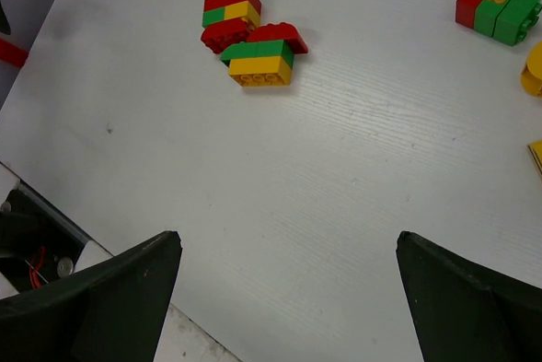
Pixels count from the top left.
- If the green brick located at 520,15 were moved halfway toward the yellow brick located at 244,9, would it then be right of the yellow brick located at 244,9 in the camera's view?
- yes
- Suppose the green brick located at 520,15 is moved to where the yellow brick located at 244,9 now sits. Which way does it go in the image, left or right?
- left
